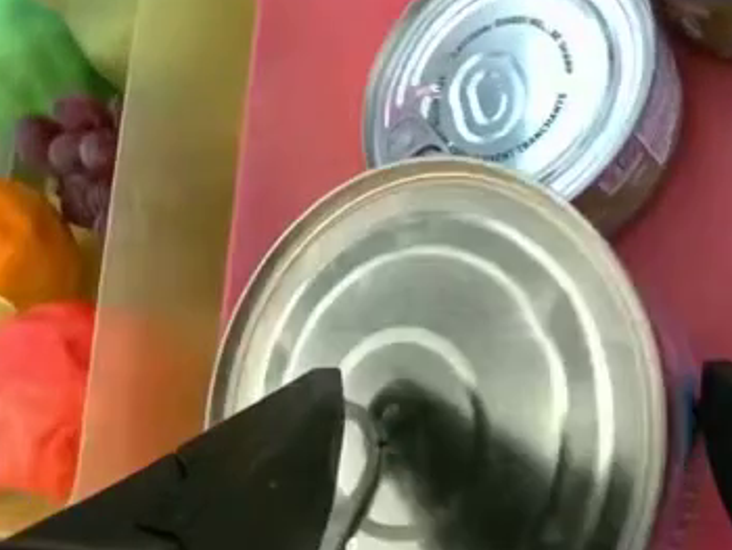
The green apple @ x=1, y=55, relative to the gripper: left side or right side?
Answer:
left
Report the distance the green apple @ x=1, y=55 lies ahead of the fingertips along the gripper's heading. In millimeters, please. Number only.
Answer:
196
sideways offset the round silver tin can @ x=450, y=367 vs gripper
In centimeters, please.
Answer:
left by 1.1
